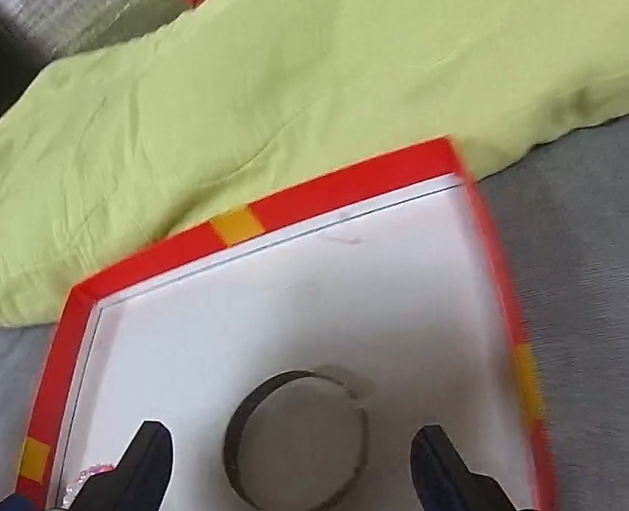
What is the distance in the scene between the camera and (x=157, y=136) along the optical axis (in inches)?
10.44

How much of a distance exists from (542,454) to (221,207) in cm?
21.1

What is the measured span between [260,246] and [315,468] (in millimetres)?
131

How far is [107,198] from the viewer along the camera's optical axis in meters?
0.272

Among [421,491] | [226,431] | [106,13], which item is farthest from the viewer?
[106,13]

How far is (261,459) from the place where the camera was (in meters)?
0.172

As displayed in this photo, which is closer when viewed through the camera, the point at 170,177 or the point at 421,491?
the point at 421,491

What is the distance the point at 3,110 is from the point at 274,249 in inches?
33.12

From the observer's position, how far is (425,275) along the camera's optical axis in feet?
0.635

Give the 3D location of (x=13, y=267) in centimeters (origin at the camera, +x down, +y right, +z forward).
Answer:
(0.3, -21.8, 28.5)

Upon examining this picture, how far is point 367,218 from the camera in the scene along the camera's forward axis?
230 millimetres

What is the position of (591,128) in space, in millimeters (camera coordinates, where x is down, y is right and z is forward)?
(-72, 150, 211)

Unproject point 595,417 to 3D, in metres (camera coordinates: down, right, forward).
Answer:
(0.052, 0.098, 0.131)

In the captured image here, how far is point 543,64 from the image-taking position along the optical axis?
18.7 cm

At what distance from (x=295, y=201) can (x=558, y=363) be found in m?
0.148

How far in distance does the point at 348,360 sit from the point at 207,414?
0.073m

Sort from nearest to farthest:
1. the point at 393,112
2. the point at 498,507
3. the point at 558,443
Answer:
the point at 498,507 < the point at 558,443 < the point at 393,112

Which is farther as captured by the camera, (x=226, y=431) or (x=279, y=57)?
(x=279, y=57)

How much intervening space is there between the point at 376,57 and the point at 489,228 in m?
0.127

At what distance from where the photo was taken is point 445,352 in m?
0.167

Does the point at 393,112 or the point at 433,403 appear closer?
the point at 433,403

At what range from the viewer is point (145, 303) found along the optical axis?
0.911 ft

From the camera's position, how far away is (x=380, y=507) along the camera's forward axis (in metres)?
0.140
